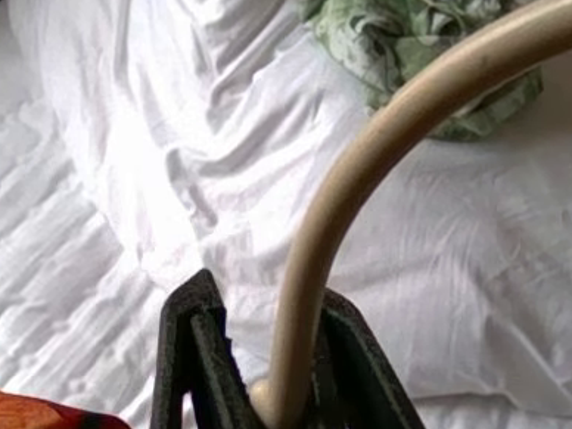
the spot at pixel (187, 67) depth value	108.1 centimetres
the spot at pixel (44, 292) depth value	109.0 centimetres
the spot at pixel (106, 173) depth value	117.7 centimetres
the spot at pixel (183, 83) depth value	108.9 centimetres
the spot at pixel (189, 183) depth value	107.6 centimetres
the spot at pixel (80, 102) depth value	122.7 centimetres
